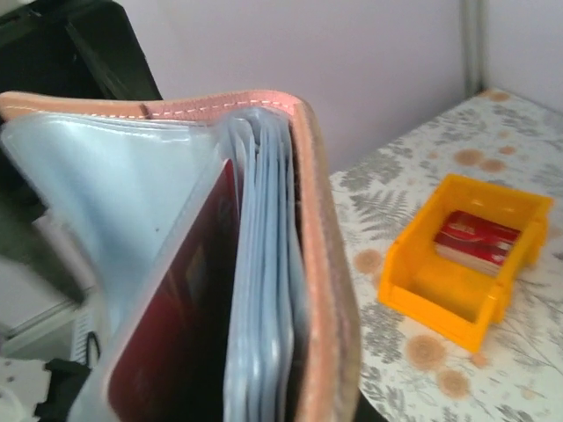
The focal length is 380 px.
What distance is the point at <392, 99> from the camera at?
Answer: 68.8 cm
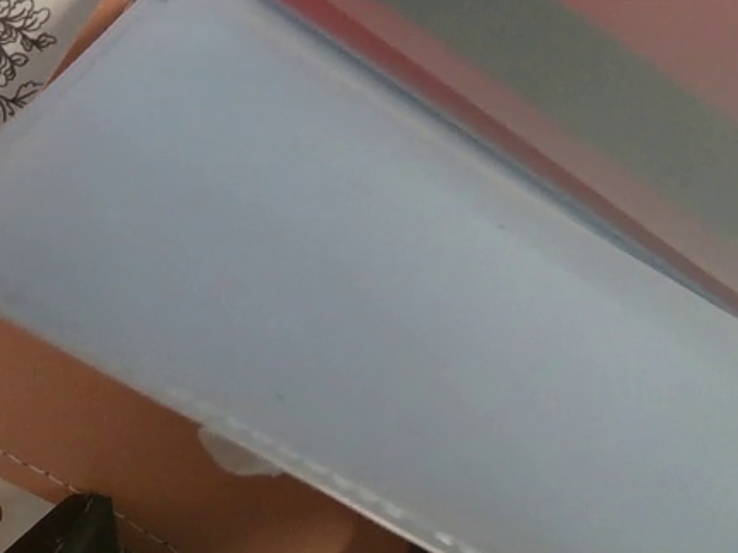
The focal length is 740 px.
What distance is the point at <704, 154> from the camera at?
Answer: 9.9 cm
